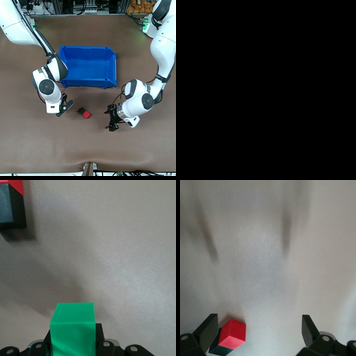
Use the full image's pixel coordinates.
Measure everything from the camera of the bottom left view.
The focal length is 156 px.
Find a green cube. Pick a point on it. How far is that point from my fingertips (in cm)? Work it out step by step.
Where the fingertips would meet: at (76, 331), depth ≈ 16.4 cm
Green cube: at (73, 331), depth ≈ 12.0 cm
Ahead = object depth - fingertip depth = 12.0 - 16.4 = -4.4 cm
Right of the fingertips ≈ 0.1 cm
Down from the fingertips ≈ -1.6 cm
Distance = √(ahead² + right² + down²) = √((-4.4)² + 0.1² + (-1.6)²) = 4.7 cm
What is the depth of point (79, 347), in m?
0.122
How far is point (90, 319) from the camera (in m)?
0.125
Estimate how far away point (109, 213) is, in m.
0.177
